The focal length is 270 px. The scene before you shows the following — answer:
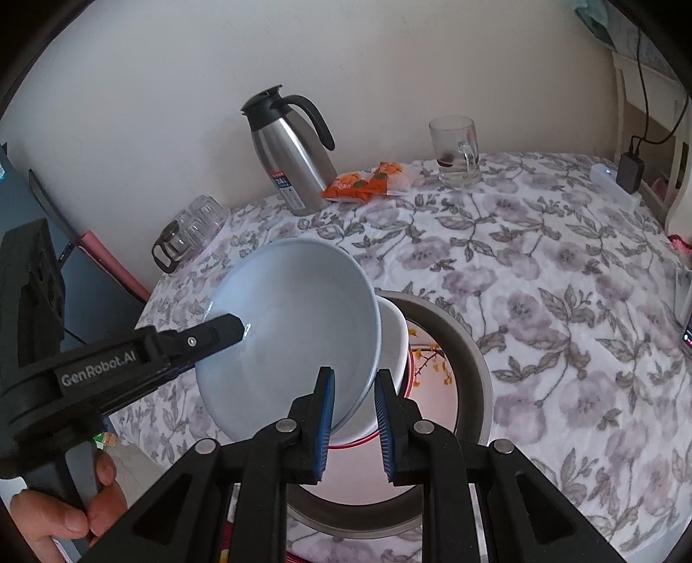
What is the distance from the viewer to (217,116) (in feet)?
1.611

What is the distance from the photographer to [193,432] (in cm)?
33.1

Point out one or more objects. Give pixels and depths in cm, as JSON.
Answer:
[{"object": "stacked pale-blue glazed bowl", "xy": [294, 329], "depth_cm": 16.5}, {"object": "metal-rimmed round pan", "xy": [474, 360], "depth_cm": 19.6}]

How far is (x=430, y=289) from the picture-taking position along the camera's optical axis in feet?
1.059

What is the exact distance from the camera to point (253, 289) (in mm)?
165

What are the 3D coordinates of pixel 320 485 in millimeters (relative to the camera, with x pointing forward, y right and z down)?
(185, -26, 150)

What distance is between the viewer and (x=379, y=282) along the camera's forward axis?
36.0cm

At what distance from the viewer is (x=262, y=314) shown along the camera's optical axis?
170 millimetres

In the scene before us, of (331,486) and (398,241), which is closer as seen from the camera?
(331,486)

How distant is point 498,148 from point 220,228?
29.46 inches

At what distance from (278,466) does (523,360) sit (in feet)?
0.860

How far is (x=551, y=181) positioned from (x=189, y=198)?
1003 millimetres

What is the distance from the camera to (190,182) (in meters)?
0.674

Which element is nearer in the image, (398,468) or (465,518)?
(465,518)

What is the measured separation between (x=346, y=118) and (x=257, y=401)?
1.893ft

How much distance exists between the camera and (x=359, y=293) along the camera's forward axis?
0.134 meters

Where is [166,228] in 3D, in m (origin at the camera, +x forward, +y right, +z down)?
(0.623, -0.545, -0.227)

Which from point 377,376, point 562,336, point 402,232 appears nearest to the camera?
point 377,376
